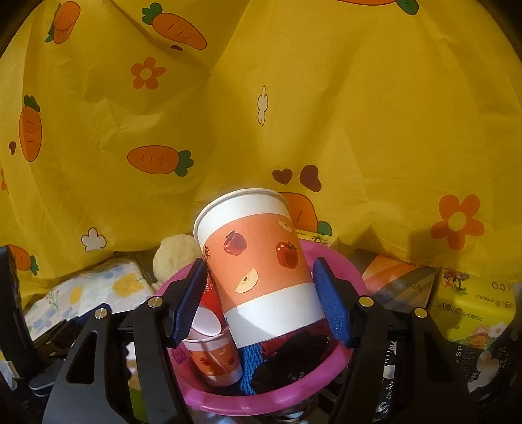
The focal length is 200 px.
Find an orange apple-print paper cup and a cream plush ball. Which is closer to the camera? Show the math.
Orange apple-print paper cup: pixel (245, 234), depth ~ 10.5 cm
Cream plush ball: pixel (178, 250), depth ~ 40.1 cm
Compare the depths: 10.5 < 40.1
Closer: orange apple-print paper cup
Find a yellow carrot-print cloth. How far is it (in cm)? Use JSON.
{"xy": [381, 116], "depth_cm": 19.8}
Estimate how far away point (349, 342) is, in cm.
5.9
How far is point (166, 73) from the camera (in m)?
0.35
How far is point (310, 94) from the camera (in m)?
0.25
